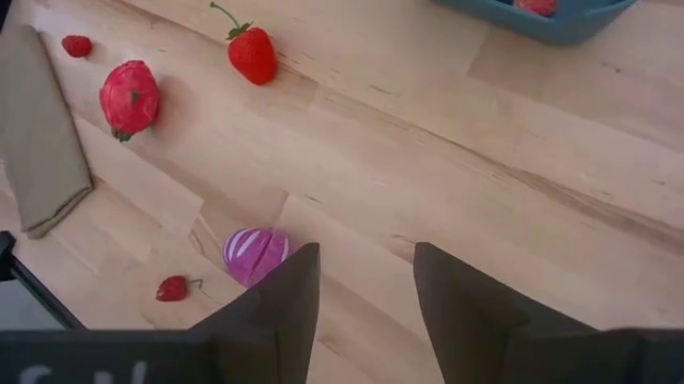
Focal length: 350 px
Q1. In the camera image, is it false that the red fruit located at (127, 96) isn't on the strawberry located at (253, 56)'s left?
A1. yes

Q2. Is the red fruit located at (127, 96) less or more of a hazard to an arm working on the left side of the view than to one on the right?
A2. more

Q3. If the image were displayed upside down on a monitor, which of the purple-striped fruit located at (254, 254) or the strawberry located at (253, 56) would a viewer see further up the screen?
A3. the purple-striped fruit

